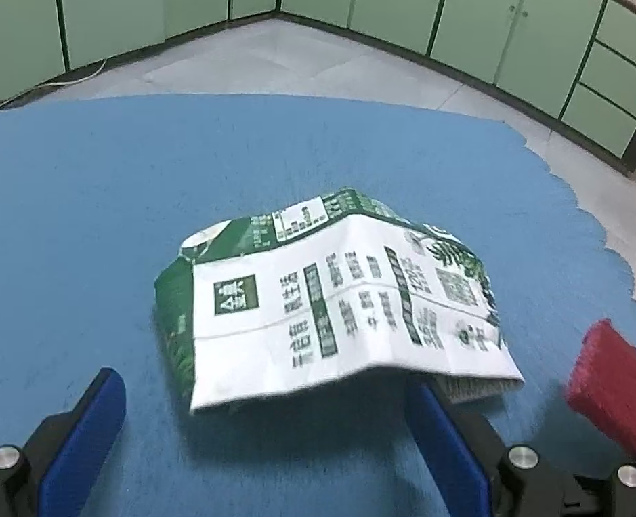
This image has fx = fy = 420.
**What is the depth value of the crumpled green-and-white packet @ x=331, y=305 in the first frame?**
approximately 4.4 inches

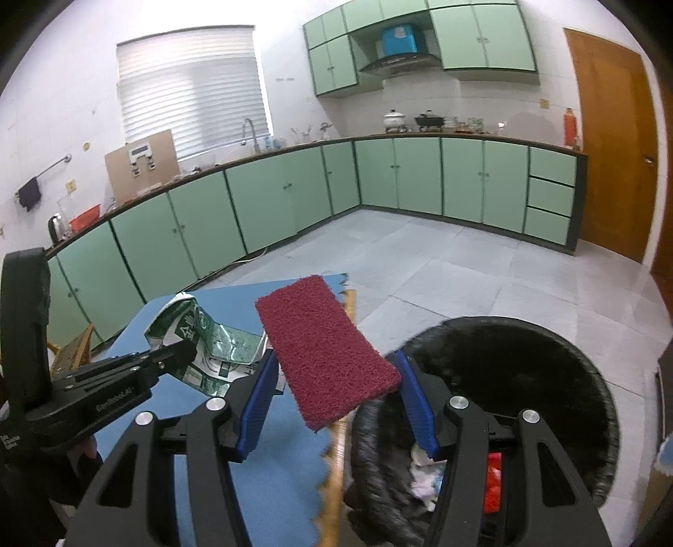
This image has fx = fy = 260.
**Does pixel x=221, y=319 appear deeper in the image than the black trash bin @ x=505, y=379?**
yes

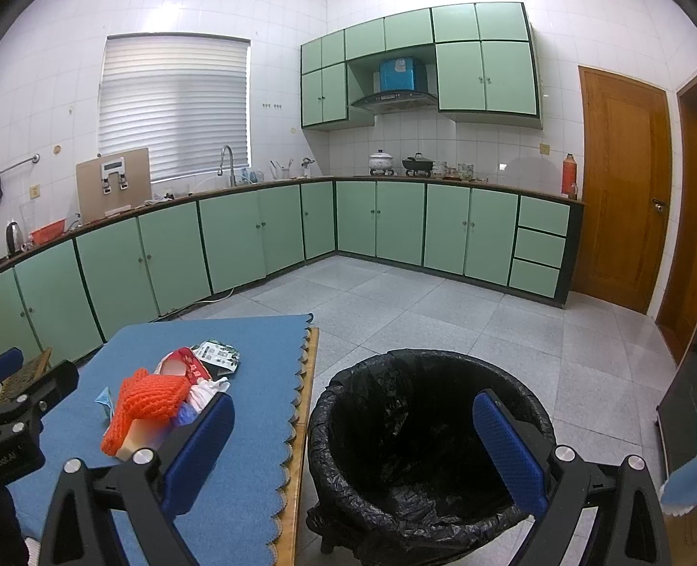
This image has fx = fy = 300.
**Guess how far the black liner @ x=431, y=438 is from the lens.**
approximately 19.8 inches

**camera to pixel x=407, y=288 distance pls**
approximately 84.8 inches

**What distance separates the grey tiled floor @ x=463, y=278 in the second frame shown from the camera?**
approximately 53.4 inches

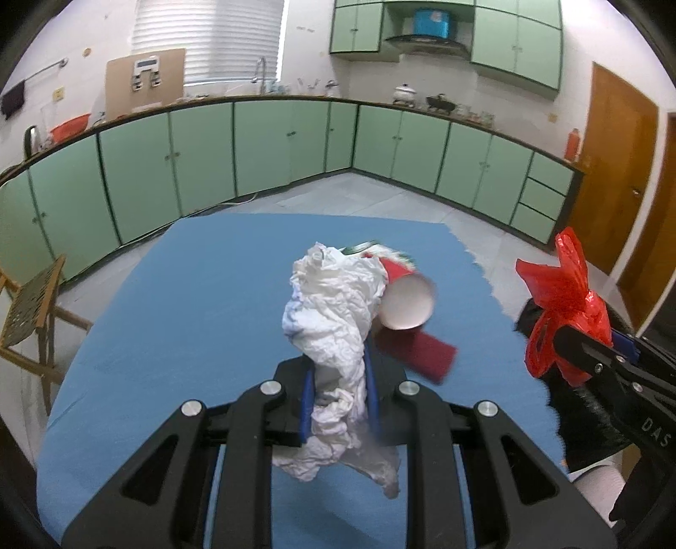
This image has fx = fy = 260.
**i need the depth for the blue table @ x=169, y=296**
approximately 11.1 inches

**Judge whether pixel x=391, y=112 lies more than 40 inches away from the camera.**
yes

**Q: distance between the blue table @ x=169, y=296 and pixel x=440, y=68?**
approximately 118.9 inches

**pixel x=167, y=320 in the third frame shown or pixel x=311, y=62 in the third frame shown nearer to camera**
pixel x=167, y=320 in the third frame shown

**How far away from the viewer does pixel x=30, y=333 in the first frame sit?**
approximately 4.9 inches

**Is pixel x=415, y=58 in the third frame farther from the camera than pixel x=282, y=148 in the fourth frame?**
yes

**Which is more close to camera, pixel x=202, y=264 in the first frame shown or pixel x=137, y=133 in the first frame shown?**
pixel x=202, y=264 in the first frame shown

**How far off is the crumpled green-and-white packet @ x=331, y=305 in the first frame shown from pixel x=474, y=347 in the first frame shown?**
approximately 2.0 inches

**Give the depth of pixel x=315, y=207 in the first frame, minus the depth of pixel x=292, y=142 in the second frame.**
-90.7 inches

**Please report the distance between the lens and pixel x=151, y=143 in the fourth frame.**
approximately 39.8 inches

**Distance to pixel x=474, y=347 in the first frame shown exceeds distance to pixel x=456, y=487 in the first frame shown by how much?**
approximately 1.8 inches

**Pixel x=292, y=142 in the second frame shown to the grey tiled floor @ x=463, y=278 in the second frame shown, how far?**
approximately 86.8 inches

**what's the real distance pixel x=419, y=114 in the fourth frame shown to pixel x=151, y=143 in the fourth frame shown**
approximately 81.6 inches

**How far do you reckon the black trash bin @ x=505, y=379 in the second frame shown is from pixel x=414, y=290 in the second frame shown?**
approximately 40.6 inches

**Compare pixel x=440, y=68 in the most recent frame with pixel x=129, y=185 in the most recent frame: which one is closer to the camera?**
pixel x=129, y=185 in the most recent frame

